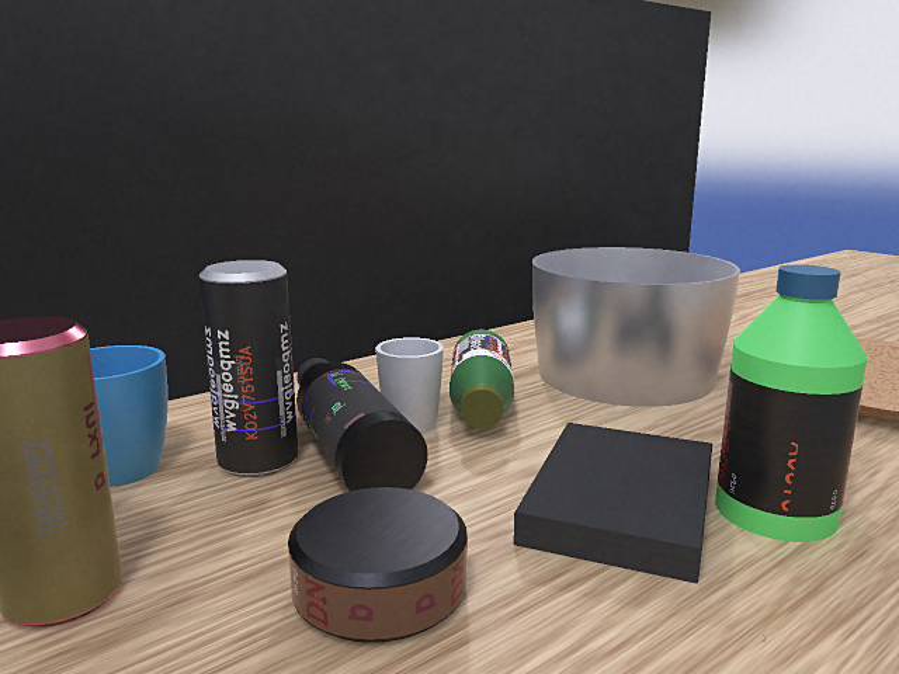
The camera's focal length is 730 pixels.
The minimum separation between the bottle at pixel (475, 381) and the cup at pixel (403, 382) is 7 mm.
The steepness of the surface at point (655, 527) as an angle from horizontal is 0 degrees.
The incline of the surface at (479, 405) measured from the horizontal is 90 degrees.
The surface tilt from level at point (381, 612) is 90 degrees.
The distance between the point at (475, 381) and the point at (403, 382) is 53 mm.
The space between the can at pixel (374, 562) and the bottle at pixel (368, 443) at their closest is 36 mm.
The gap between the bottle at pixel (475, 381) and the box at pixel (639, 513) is 46 mm.
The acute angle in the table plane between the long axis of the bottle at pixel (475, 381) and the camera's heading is 2 degrees.
